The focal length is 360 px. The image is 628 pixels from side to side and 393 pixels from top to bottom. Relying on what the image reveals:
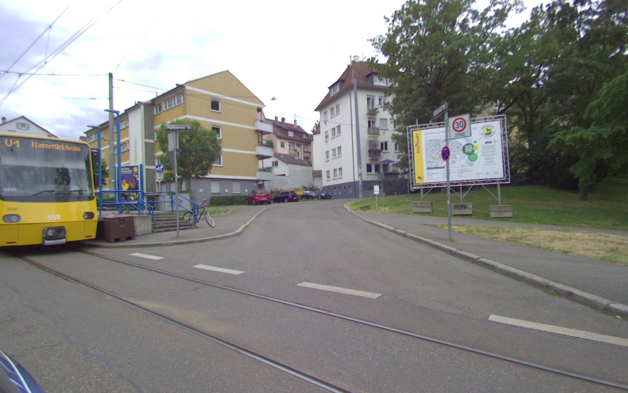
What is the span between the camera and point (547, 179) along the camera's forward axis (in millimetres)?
27684

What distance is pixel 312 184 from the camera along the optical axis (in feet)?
190

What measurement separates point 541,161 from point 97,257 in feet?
95.8

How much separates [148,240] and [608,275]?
11.7 m

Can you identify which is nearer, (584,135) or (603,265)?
(603,265)

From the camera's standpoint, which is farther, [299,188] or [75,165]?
[299,188]

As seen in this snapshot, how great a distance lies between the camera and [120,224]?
1148 cm

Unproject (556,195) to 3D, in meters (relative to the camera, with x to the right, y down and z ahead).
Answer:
(17.22, -0.10, 25.92)

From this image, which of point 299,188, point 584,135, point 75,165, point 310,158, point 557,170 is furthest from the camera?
point 310,158

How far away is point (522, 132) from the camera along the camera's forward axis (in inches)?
1495

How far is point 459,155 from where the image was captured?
66.1 feet

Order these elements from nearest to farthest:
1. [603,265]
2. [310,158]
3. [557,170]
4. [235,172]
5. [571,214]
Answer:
[603,265] → [571,214] → [557,170] → [235,172] → [310,158]

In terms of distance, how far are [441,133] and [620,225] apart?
9270mm

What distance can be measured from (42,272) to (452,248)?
933 centimetres

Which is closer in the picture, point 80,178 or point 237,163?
point 80,178

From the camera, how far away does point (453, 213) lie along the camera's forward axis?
1983 cm

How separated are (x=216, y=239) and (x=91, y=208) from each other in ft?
13.0

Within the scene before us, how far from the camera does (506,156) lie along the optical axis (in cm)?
1926

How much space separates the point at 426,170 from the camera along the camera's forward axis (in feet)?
68.1

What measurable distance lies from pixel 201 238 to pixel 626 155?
20228 millimetres

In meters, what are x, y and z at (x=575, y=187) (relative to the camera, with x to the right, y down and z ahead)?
(19.04, -0.68, 26.65)

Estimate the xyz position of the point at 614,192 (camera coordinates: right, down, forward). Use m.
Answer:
(22.04, -0.29, 26.99)

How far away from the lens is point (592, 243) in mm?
9058
